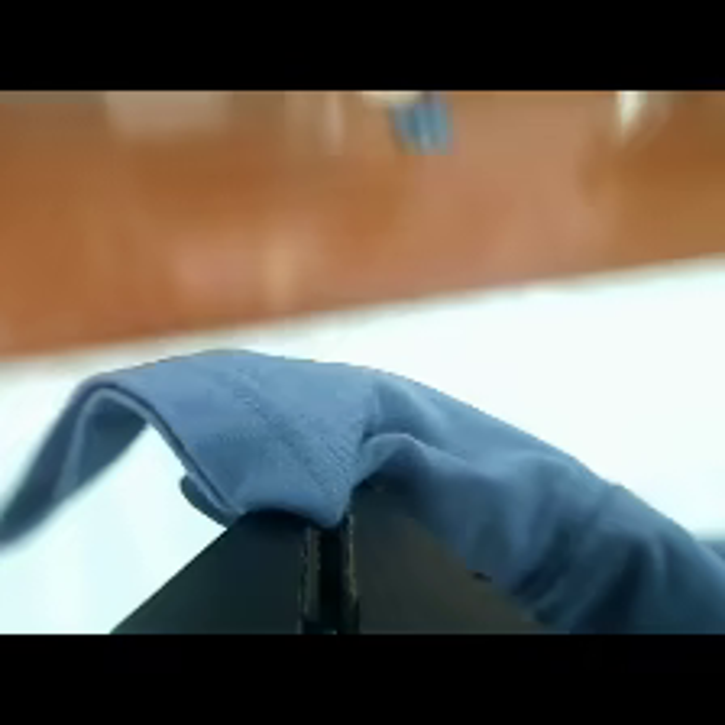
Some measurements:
Going by depth from the camera, is pixel (24, 370) the nearer one relative to pixel (681, 390)?
Answer:
yes
For this image, determine the depth of pixel (283, 305). Give it in inches. Number only.
Answer:
33.5
How far is pixel (723, 464) to pixel (665, 347) in inches? Number only.
Answer:
6.3
Could you tell me how far apart pixel (283, 305) and pixel (681, 390) really are in inches? Number only.
Answer:
17.7
Is the gap between the camera and pixel (665, 347) smaller than 85in?
Answer:
yes
Let me know the depth of pixel (723, 464). Give it in inches. Number only.
Answer:
31.4
Need depth of pixel (105, 364) from the camera. Give it in inches. Number only.
Answer:
29.9
distance from camera to pixel (43, 380) in inches? Number only.
Answer:
29.0
